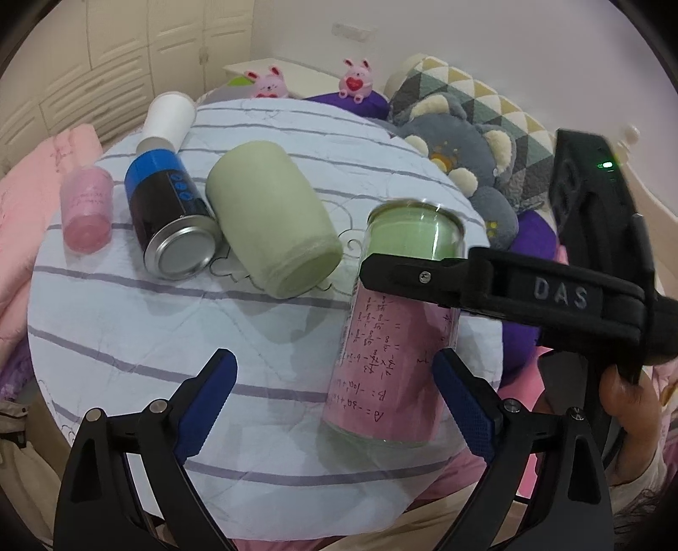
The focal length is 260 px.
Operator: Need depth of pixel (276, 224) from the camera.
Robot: About 6.1 in.
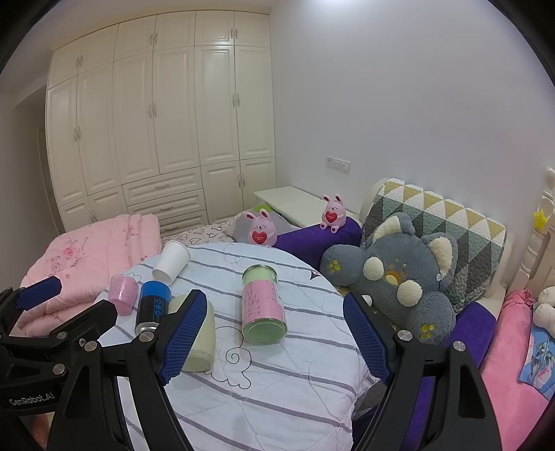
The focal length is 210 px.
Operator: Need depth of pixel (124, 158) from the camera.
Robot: About 59.0 in.
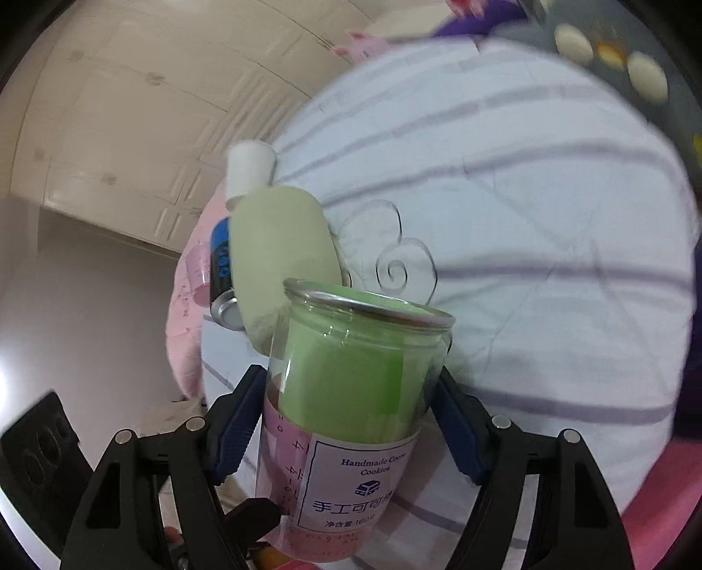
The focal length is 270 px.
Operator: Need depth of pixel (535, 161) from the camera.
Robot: About 4.1 in.
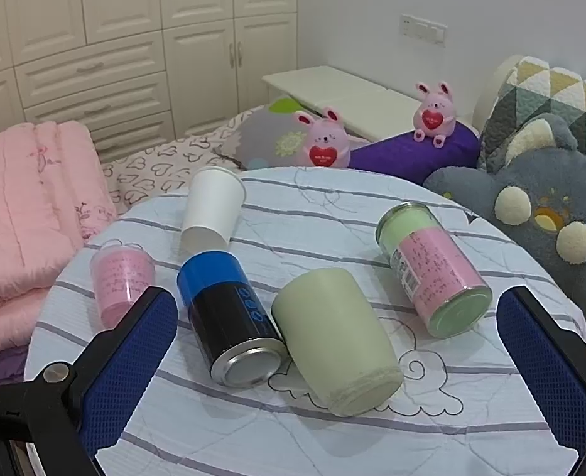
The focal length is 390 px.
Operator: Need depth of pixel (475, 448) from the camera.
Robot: About 9.6 in.
